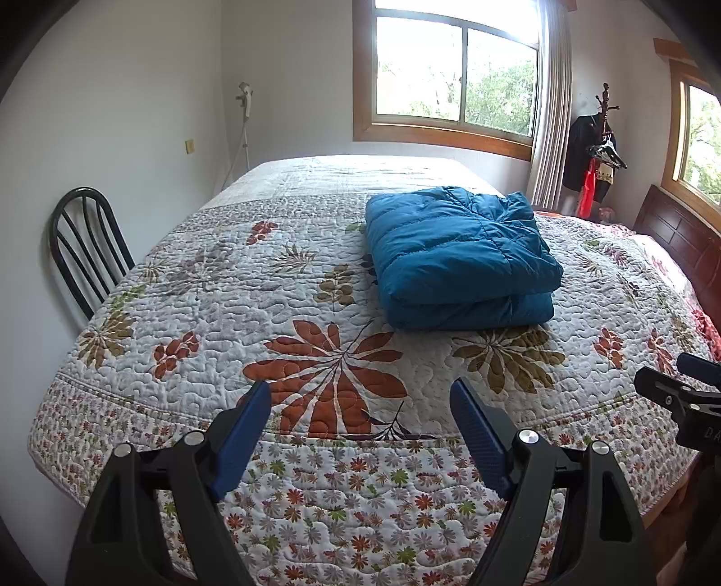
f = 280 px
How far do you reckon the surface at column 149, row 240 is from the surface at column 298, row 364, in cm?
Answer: approximately 131 centimetres
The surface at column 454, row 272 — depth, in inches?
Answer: approximately 10 inches
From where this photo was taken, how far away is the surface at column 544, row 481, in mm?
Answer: approximately 52 millimetres
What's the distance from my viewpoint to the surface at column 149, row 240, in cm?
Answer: approximately 105 centimetres
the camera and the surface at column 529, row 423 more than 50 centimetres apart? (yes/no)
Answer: no
